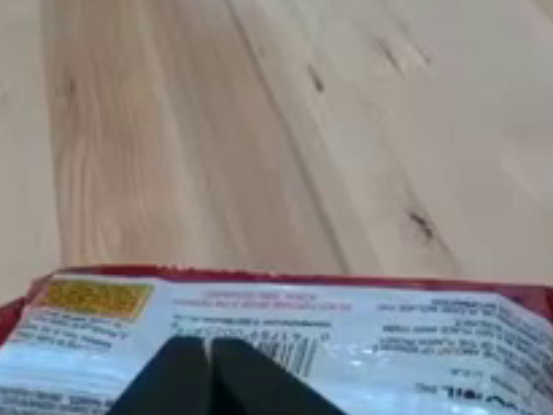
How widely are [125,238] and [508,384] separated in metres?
0.14

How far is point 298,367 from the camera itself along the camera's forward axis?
166 mm

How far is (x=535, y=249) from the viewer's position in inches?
10.05

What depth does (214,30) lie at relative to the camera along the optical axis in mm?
352

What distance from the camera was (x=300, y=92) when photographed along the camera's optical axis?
1.038ft

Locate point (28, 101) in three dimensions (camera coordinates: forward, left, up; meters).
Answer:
(0.331, 0.096, 0.041)

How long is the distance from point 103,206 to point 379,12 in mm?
135

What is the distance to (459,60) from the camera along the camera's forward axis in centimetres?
31.9

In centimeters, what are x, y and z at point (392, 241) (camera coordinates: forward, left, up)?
(26.2, -3.2, -1.0)

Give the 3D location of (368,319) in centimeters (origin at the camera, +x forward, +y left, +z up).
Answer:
(17.3, -1.7, -2.1)

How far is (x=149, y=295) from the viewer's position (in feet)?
0.61

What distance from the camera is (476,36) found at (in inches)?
12.95

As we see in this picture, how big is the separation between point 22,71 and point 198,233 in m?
0.13

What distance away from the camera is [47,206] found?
28.7 cm

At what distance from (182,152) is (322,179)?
0.05 m

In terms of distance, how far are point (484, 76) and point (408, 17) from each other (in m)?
0.05

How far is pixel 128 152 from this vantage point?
303 millimetres
